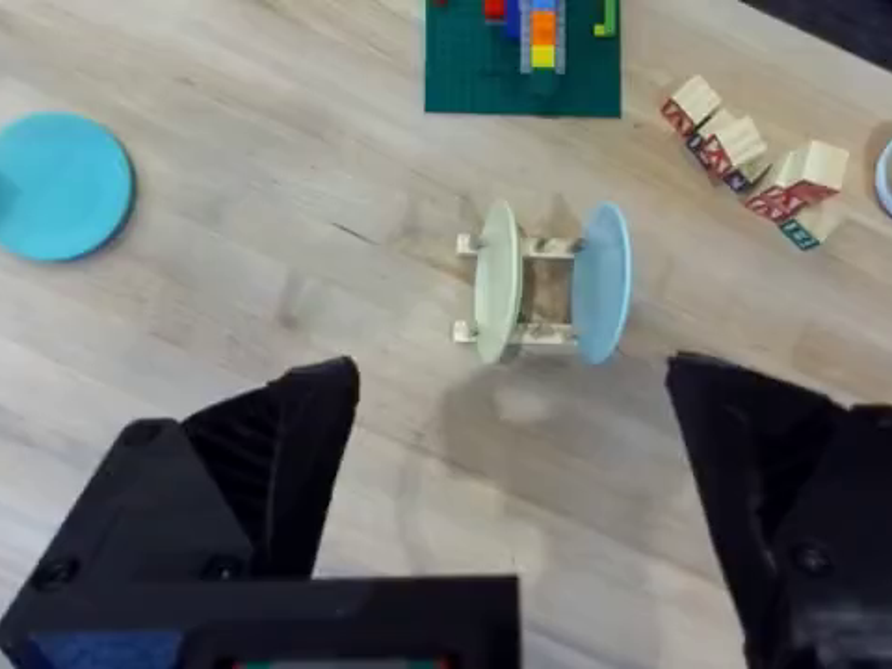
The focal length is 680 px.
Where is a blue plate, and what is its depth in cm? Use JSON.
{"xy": [51, 186], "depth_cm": 51.6}
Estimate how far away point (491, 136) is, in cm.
54.9
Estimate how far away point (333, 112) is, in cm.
54.1
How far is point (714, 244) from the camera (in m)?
0.554
